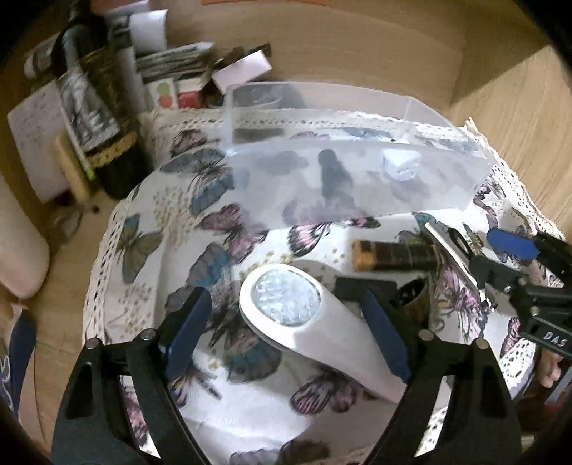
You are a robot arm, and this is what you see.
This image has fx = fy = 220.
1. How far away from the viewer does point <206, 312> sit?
The depth is 100 millimetres.
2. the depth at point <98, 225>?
177 millimetres, roughly.
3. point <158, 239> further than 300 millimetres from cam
No.
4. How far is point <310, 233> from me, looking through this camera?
Looks like 169 millimetres.
